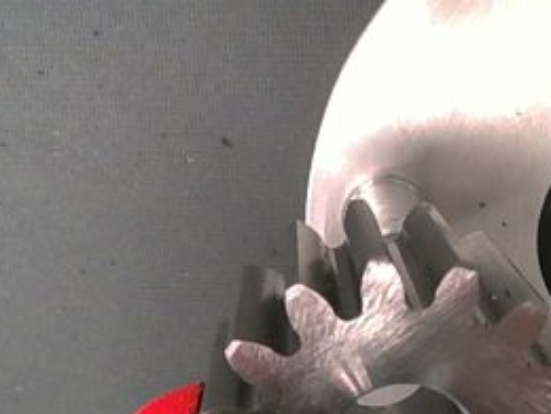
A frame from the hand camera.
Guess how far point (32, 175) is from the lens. About 0.159m
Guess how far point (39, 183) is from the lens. About 0.160m
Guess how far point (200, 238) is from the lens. About 0.161m
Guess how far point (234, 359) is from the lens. About 0.082m
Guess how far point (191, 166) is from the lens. About 0.157m
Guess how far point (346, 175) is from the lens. About 0.147m
